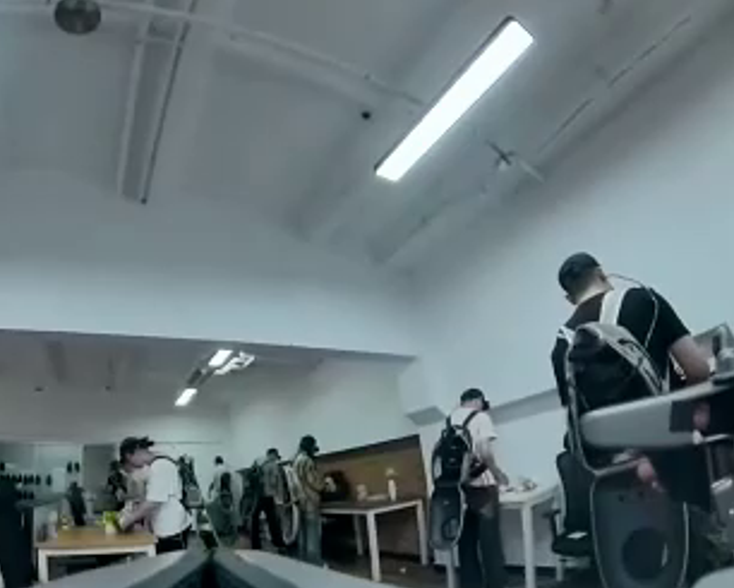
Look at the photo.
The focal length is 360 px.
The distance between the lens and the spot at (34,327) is 1.66 m.
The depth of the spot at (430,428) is 3.79 m.
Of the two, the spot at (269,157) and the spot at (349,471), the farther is the spot at (349,471).
